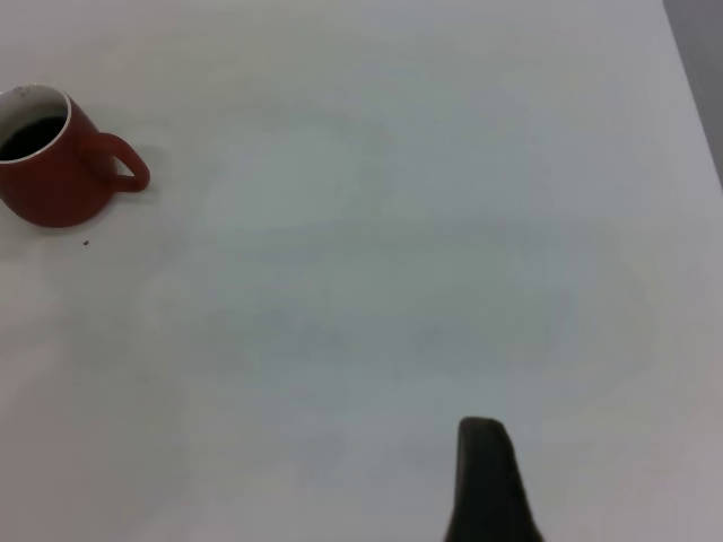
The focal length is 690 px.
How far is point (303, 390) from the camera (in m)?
0.498
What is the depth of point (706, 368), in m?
0.492
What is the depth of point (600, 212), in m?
0.561
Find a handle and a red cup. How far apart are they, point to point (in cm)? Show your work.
Handle: at (106, 143), depth: about 53.2 cm
Red cup: at (59, 185), depth: about 53.4 cm
Difference in the image plane: about 4.9 cm
Depth difference = 53.4 - 53.2 = 0.2 cm
Straight-line distance = sqrt(difference in the image plane^2 + depth difference^2) = sqrt(4.9^2 + 0.2^2) = 4.9 cm
